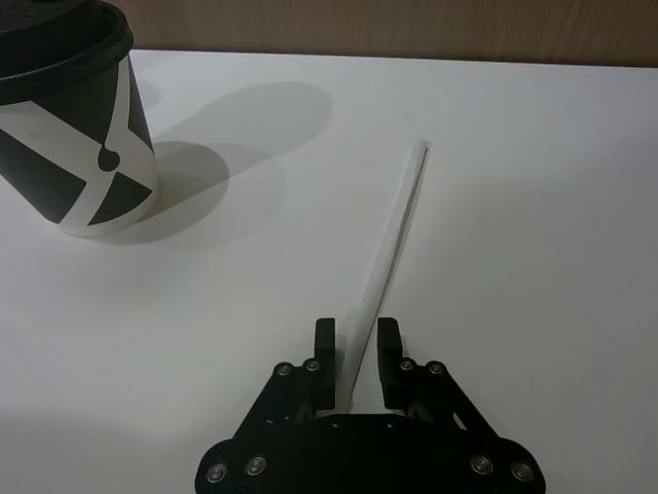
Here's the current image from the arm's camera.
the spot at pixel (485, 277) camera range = 20.6cm
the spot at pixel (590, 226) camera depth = 22.9cm
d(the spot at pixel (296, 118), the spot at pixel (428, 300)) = 17.6cm
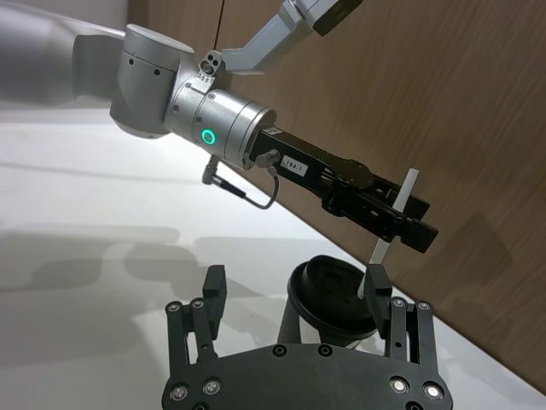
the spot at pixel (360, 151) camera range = 50.2cm
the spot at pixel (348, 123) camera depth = 50.5cm
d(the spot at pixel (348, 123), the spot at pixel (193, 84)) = 28.9cm
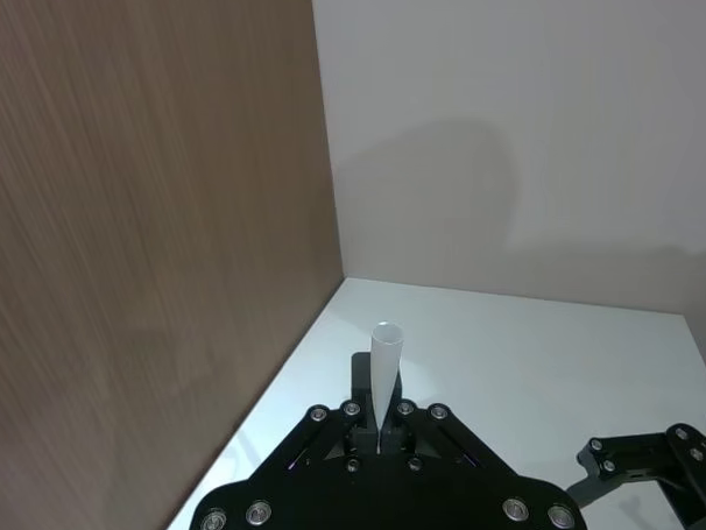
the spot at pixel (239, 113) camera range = 47.4cm
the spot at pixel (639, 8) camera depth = 47.9cm
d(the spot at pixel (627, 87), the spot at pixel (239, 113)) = 44.1cm
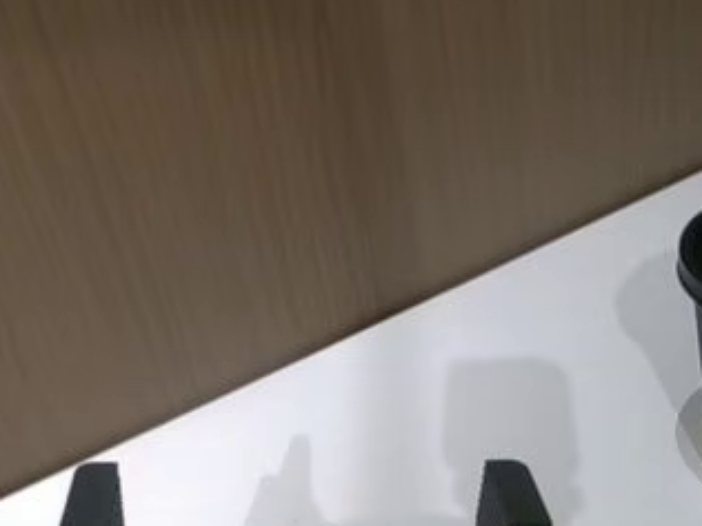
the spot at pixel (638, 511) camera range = 31.7cm
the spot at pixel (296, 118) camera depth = 39.9cm
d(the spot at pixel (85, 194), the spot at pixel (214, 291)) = 7.9cm
